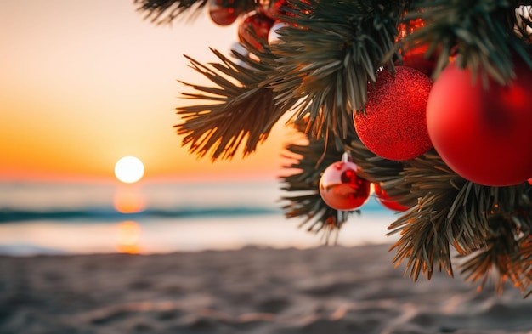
Input: Tell me if the red christmas ornament @ [396, 115] would slide into a 10 cm opening without touching the sides. (Y/N)
Output: Y.
Input: How far away from the viewer does the red christmas ornament @ [396, 115] sit (centimetres)? Just the number.
Output: 65.1
